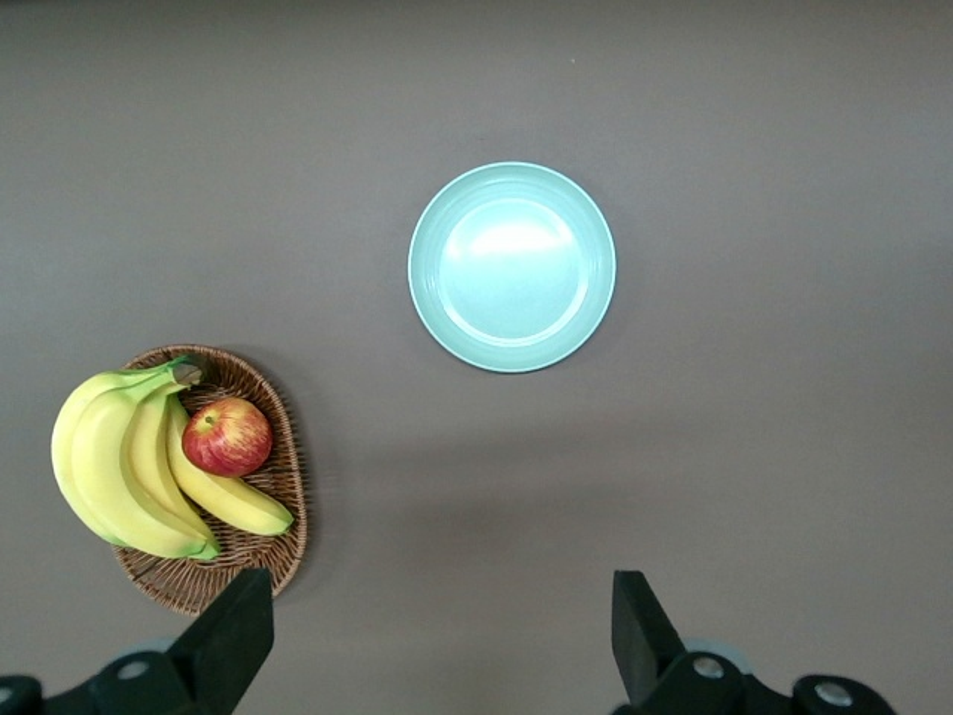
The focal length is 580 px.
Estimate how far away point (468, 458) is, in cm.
59.0
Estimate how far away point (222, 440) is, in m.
0.530
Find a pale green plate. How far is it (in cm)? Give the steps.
Location: (511, 264)
Edges: (464, 362), (559, 173)
Apparent size = √((559 - 464)² + (362 - 173)²) = 212 px
Actual size ≈ 20.0 cm
Distance from the camera = focal length · actual size / apparent size = 580 · 20.0 / 212 = 54.7 cm
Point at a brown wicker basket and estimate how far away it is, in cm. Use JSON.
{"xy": [283, 493], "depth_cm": 58.4}
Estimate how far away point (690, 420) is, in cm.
57.8
